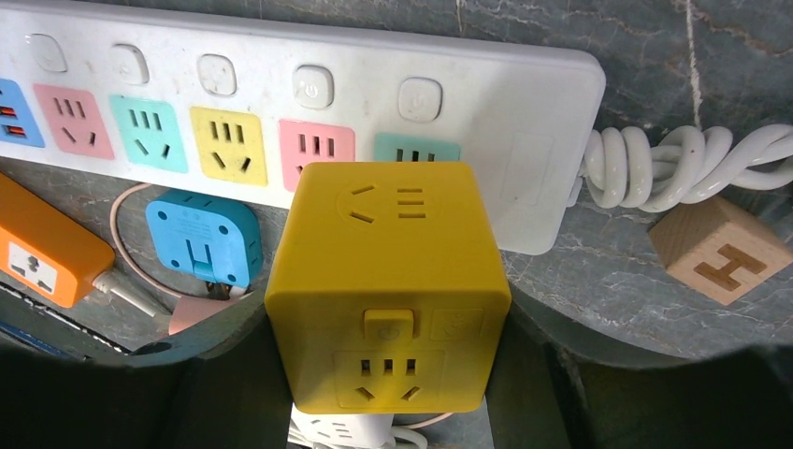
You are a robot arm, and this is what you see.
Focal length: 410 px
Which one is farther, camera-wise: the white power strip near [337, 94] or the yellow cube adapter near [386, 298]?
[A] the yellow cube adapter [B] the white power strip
B

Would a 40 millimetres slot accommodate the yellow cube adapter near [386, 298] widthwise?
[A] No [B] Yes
A

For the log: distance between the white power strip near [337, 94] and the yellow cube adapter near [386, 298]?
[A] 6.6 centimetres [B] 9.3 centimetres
B

